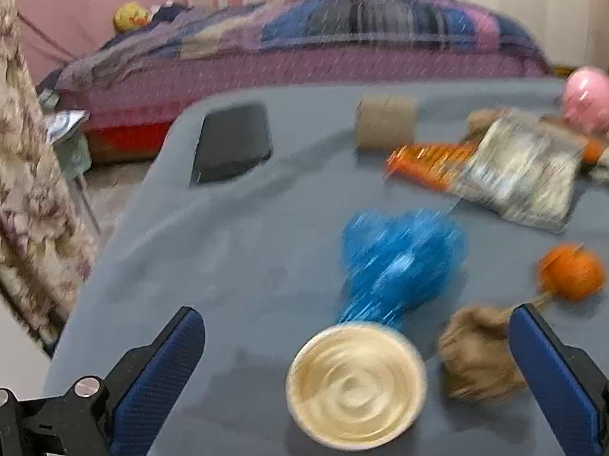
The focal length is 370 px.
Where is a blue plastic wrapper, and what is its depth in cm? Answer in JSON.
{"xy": [403, 266], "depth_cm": 18.6}
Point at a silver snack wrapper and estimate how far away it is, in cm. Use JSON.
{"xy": [526, 173], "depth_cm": 29.2}
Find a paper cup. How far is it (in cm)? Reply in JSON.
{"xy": [356, 387], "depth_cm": 16.3}
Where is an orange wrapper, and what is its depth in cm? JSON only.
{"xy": [430, 164], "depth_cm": 32.7}
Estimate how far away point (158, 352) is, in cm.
8.0
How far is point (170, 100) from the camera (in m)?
1.269
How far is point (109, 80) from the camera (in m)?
1.209
